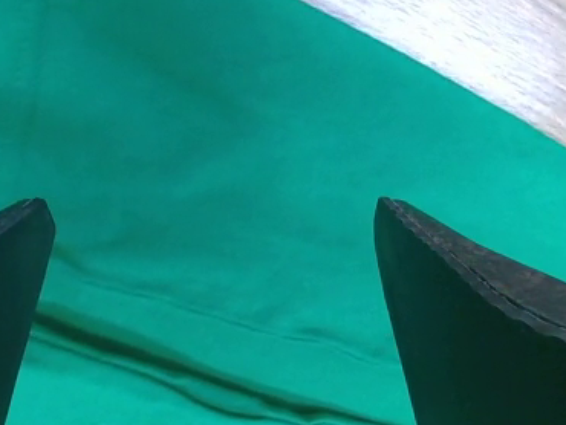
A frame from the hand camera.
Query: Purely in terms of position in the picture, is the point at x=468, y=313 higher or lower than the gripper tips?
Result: lower
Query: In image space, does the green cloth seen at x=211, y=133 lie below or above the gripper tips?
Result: above
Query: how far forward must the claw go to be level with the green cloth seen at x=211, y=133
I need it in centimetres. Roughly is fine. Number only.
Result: 4
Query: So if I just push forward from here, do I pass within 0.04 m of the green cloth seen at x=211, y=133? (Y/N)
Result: Y
